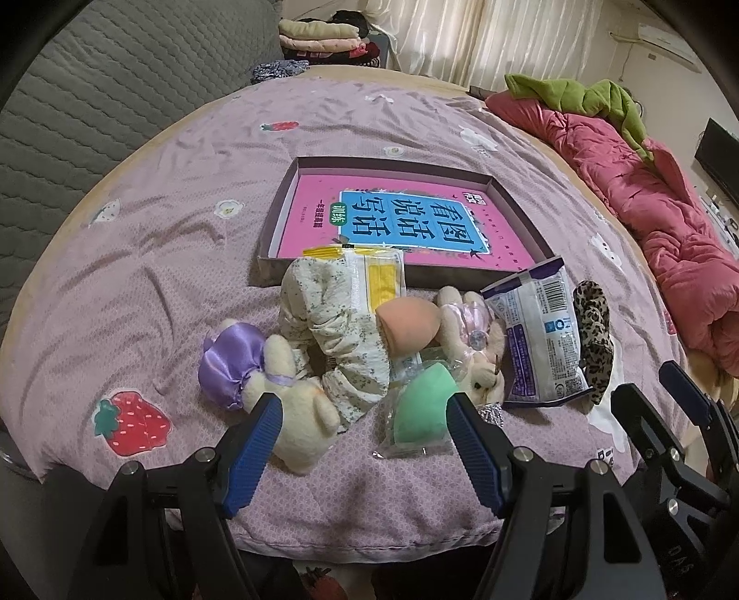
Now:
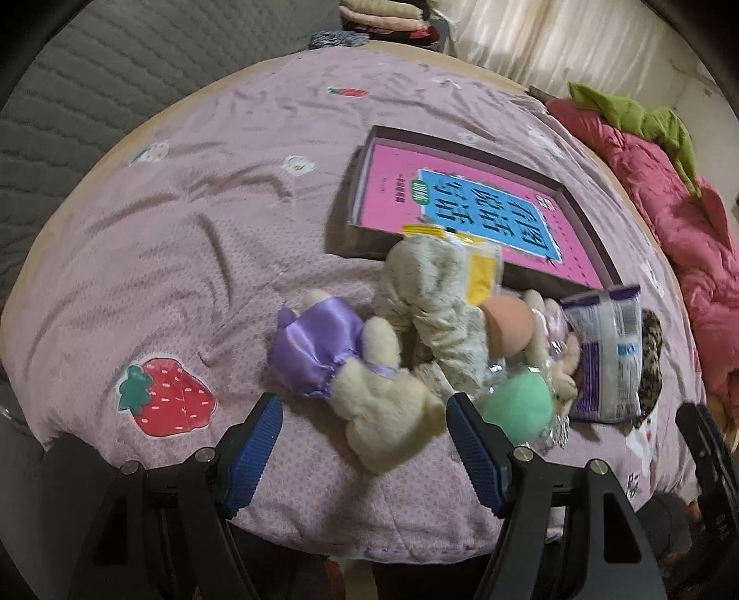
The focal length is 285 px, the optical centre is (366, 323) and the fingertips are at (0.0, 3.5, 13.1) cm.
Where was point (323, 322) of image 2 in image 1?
[230, 344]
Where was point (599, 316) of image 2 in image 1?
[519, 298]
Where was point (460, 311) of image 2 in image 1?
[350, 319]
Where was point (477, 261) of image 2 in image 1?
[375, 270]
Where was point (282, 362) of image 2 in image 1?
[205, 382]
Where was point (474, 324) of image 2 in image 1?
[367, 328]
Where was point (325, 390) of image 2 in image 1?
[238, 400]
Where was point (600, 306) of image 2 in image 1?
[520, 288]
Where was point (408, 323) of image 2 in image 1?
[311, 337]
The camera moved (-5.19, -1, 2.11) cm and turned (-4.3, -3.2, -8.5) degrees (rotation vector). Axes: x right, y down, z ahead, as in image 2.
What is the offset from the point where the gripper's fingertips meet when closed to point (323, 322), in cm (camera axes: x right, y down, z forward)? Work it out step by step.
Match in image 1: (230, 344)
Lens distortion: too large to triangulate
Depth ≈ 14.2 cm
Right of the camera = (x − centre x) × depth / focal length = (323 − 366) × 14.2 / 285 = -2.1 cm
Down from the camera = (y − centre y) × depth / focal length = (322 − 323) × 14.2 / 285 = 0.0 cm
From the fingertips = (right, down, depth) − fingertips = (-2.1, 0.0, 14.2) − (0.0, 3.5, 13.1) = (-2.1, -3.5, 1.1) cm
Would the fingertips close on that exact spot? no
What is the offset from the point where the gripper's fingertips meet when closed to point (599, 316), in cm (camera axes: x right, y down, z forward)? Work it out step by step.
Match in image 1: (519, 298)
Lens distortion: too large to triangulate
Depth ≈ 17.1 cm
Right of the camera ≈ 18.6 cm
Down from the camera ≈ -0.5 cm
From the fingertips = (right, down, depth) − fingertips = (18.6, -0.5, 17.1) − (0.0, 3.5, 13.1) = (18.6, -4.0, 4.0) cm
Would the fingertips close on that exact spot? no
